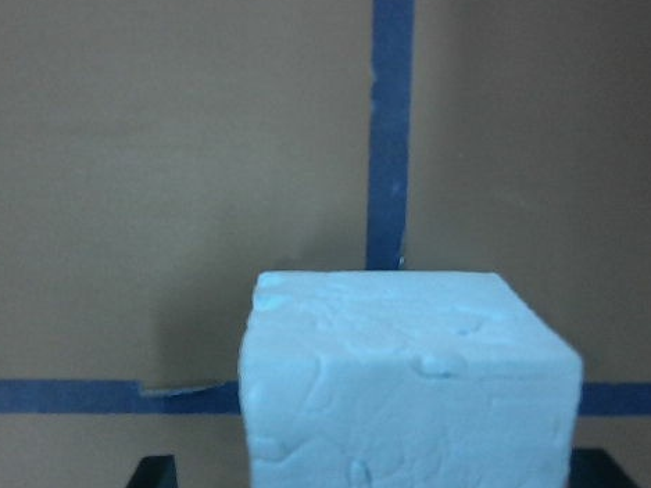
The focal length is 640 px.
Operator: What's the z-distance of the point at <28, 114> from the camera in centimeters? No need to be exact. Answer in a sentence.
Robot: I'd estimate 16 centimetres.
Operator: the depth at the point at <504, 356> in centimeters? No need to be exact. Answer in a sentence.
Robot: It's about 11 centimetres away.
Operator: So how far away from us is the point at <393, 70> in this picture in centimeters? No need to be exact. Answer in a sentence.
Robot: It's about 16 centimetres away.
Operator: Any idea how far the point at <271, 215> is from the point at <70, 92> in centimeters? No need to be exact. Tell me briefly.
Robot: Estimated: 6 centimetres.
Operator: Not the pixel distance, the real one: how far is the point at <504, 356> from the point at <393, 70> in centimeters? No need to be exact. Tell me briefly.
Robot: Just about 8 centimetres.
